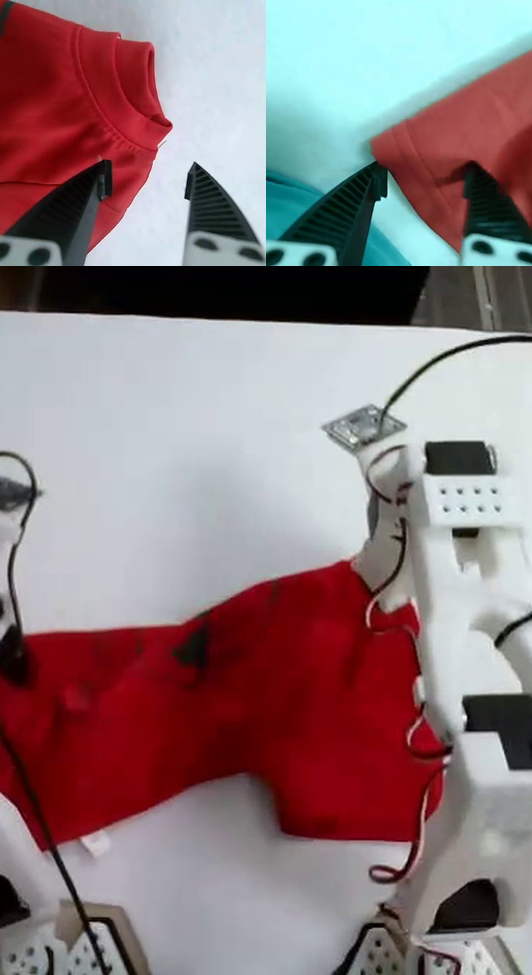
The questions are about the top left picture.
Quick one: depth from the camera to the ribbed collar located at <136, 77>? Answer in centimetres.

roughly 13.6 cm

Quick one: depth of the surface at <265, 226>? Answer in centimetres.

roughly 20.2 cm

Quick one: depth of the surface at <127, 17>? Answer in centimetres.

roughly 13.8 cm

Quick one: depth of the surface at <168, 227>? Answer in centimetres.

roughly 20.3 cm

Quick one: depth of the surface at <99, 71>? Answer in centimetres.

roughly 13.6 cm

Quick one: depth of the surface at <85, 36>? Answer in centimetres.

roughly 13.4 cm

